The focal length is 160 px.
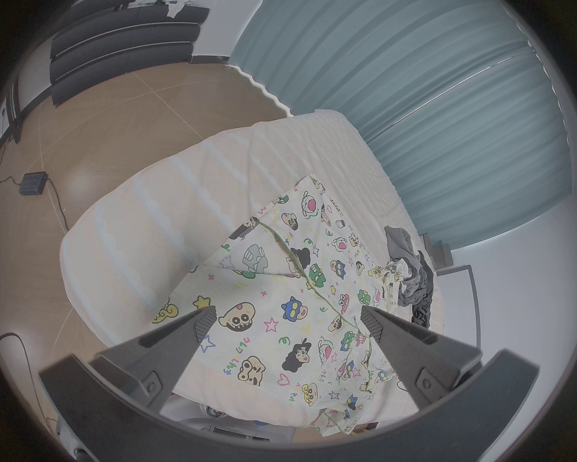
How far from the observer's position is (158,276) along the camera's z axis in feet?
0.512

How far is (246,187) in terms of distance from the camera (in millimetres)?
280

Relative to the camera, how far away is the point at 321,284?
29.9 centimetres

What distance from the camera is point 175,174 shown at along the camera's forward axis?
210 millimetres

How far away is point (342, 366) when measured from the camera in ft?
0.878

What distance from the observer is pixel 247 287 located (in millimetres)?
209

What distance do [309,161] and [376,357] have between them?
0.623m

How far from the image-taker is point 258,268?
0.237 m

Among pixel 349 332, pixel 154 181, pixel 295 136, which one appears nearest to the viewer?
pixel 154 181

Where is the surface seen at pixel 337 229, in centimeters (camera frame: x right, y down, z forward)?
(13.0, -0.5, 40.2)

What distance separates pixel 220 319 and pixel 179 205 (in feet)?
0.563

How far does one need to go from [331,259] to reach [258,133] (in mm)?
364

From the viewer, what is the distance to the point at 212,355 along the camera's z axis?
6.12 inches

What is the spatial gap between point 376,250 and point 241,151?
53.4 centimetres

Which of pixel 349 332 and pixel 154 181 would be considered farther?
pixel 349 332

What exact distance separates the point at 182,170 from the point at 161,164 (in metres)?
0.038

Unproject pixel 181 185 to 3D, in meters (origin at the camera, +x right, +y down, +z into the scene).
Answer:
(-0.168, -0.072, 0.211)

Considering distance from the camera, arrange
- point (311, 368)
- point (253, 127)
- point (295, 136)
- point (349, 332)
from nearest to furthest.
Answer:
point (311, 368) → point (349, 332) → point (253, 127) → point (295, 136)

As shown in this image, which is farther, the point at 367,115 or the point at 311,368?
the point at 367,115

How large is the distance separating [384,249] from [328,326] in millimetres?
441

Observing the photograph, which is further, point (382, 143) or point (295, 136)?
point (382, 143)

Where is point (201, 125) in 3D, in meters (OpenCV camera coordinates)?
(-0.514, -0.627, 0.744)

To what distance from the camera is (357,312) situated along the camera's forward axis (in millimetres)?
342
